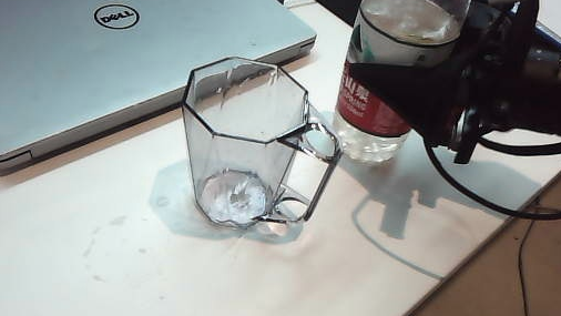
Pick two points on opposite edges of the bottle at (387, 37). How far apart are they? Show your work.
True span ≈ 6.8 cm
Opposite edges: (354, 26), (444, 58)
Span in pixels = √((444 − 354)² + (58 − 26)²) = 96 px
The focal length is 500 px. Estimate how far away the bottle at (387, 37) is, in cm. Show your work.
Depth = focal length × true span / span in pixels = 500 × 6.8 / 96 = 35.4 cm
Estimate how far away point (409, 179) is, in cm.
44.2
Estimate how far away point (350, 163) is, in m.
0.441
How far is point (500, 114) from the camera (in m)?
0.335
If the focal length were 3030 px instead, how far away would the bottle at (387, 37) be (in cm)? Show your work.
Depth = focal length × true span / span in pixels = 3030 × 6.8 / 96 = 214.6 cm
